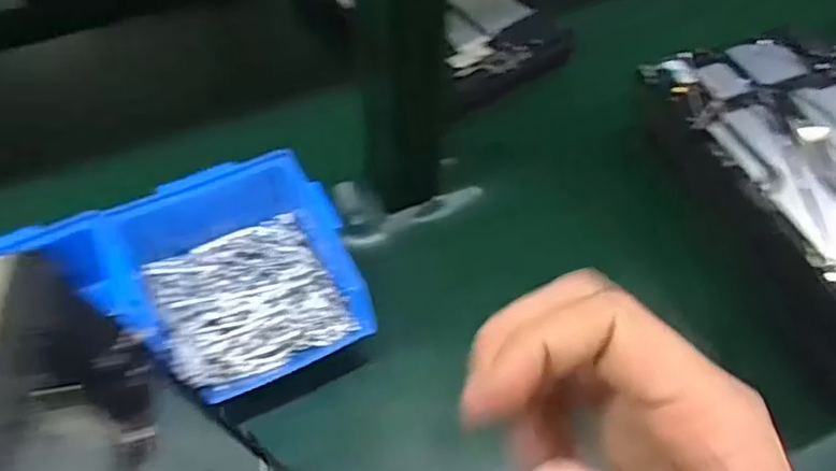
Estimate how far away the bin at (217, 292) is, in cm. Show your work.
Opposite edges: (107, 314), (337, 213)
True span ~ 15.8 cm
Apparent span = sqrt((337 - 107)**2 + (314 - 213)**2) = 251 px
Focal length ~ 690 px
Depth = focal length * true span / apparent span = 690 * 15.8 / 251 = 43.4 cm
